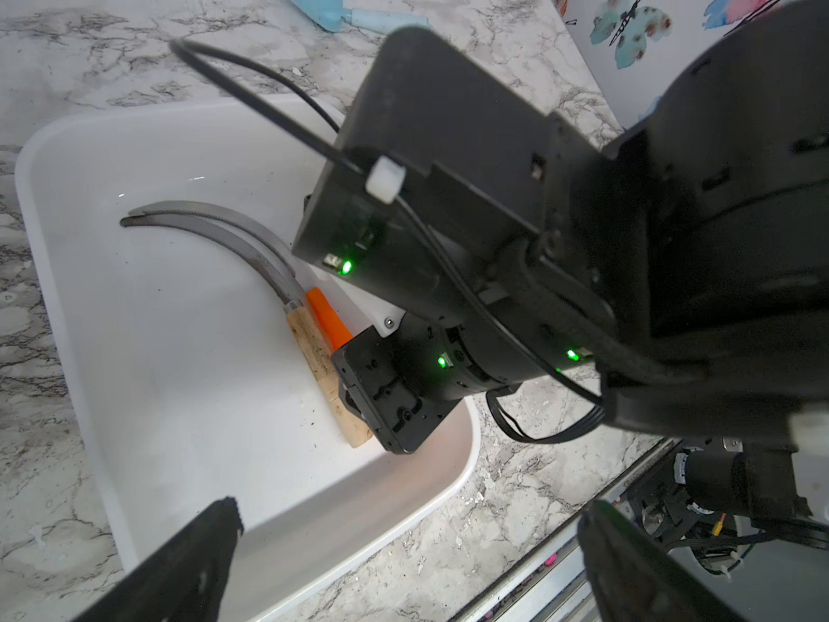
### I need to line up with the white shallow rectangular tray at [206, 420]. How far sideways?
About 16.2 cm to the left.

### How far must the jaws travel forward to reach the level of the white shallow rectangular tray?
Around 15.9 cm forward.

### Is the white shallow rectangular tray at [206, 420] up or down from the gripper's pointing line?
Move the gripper down.

